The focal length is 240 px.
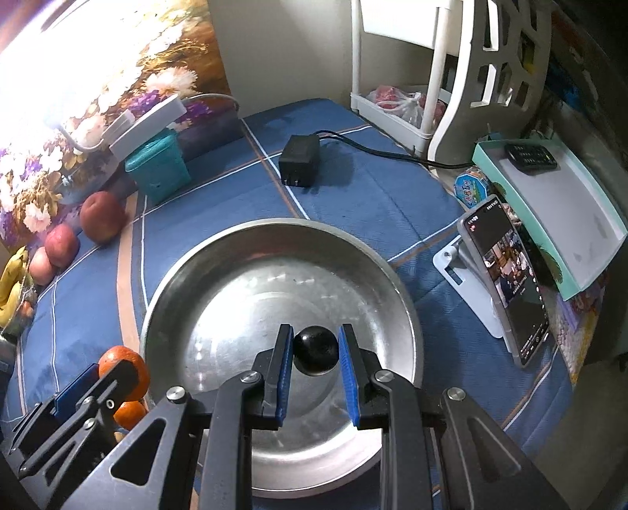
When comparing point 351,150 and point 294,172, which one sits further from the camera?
point 351,150

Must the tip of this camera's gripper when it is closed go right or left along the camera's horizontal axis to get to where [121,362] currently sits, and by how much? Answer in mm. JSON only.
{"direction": "left", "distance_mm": 109}

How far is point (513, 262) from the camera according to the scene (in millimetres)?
168

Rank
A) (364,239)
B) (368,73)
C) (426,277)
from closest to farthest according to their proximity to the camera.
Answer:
(426,277) < (364,239) < (368,73)

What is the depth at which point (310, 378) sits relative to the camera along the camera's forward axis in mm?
182

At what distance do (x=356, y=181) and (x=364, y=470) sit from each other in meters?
0.29

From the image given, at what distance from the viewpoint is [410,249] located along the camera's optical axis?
9.18 inches

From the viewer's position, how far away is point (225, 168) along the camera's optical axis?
1.025 ft

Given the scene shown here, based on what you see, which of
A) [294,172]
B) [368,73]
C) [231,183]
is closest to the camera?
[294,172]

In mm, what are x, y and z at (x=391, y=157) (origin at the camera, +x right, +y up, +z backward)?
(111, 159, -301)

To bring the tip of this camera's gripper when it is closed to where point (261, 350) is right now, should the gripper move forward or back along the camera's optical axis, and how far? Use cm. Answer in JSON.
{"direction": "forward", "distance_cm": 6.6}

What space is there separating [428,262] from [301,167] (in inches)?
6.74

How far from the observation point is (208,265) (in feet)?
0.70

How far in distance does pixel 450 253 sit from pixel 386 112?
0.31m

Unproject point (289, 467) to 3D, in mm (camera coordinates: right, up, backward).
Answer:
(-18, -151, -139)

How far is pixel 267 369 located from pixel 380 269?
0.436ft

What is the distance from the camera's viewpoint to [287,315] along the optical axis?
210mm

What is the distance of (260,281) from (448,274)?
187 millimetres

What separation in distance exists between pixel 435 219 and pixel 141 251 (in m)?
0.36

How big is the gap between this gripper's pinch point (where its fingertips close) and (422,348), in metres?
0.09

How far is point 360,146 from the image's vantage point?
12.26 inches

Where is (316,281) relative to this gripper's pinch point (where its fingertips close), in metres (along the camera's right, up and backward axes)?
(0.002, 0.026, -0.093)

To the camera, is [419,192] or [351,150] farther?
[351,150]

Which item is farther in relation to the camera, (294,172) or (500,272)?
(294,172)

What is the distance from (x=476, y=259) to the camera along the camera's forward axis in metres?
0.17

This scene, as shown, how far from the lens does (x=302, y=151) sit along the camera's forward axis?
0.26 metres

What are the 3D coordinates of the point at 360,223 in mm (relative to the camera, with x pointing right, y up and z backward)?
(51, 50, -251)
